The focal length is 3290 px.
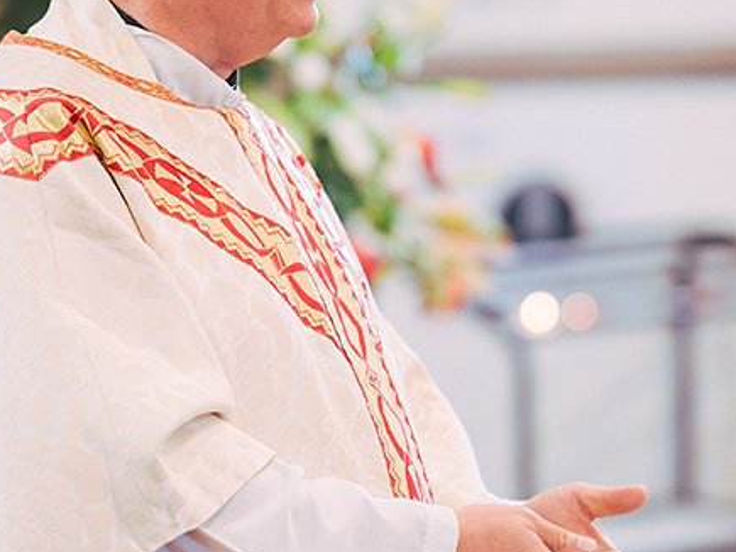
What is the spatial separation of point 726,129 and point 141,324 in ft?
22.8

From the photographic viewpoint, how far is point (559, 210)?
993 centimetres

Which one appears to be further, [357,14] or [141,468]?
[357,14]

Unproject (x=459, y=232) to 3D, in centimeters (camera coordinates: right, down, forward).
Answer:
(17, -8, 617)

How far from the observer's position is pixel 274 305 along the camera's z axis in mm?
3136

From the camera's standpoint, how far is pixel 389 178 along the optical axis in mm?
5842

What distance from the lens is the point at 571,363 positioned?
390 inches

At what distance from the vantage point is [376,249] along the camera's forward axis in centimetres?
584

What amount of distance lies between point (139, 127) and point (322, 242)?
373 mm

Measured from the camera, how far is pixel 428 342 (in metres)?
10.3

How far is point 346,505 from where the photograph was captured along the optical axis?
294 centimetres

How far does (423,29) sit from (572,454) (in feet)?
12.9

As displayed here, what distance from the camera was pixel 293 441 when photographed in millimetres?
3088

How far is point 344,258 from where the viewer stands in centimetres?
361

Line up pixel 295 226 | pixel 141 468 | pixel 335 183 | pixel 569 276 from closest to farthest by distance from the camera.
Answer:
pixel 141 468 → pixel 295 226 → pixel 335 183 → pixel 569 276

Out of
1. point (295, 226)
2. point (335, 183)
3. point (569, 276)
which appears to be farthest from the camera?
point (569, 276)

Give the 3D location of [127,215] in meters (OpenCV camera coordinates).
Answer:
(-0.22, -0.06, 3.03)

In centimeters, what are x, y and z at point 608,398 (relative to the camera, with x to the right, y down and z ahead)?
(71, 36, 980)

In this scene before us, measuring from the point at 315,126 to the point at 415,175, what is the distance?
574 millimetres

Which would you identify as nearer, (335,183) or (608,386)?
(335,183)

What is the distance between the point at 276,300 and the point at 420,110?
713 centimetres

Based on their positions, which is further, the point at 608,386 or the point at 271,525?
the point at 608,386

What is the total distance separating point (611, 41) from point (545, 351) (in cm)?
96
